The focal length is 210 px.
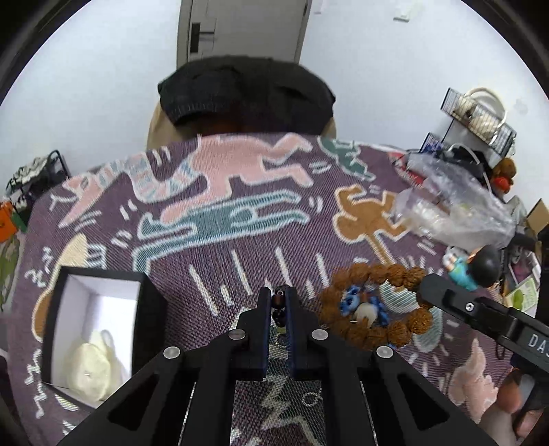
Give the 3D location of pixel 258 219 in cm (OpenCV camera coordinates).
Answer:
(-2.2, -2.4, 26.2)

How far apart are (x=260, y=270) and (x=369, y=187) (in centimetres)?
26.1

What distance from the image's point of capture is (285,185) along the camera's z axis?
31.4 cm

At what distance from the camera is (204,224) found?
245 mm

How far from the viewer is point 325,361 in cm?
6.7

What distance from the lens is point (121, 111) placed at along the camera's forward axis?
3.132 feet

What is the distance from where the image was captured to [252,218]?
10.29 inches

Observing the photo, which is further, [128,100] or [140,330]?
[128,100]

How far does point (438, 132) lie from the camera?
1.877 feet

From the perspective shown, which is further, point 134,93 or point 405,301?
point 134,93

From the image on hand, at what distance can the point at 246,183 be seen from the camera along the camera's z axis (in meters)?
0.304

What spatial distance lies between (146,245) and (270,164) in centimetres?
23.1

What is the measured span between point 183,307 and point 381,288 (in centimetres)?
21.7

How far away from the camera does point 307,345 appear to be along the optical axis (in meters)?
0.075

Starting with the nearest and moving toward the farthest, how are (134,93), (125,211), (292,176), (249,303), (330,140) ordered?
(249,303) < (125,211) < (292,176) < (330,140) < (134,93)

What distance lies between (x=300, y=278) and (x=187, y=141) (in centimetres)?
27.2

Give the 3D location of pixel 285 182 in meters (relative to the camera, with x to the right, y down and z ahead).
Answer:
(0.015, -0.087, 0.319)
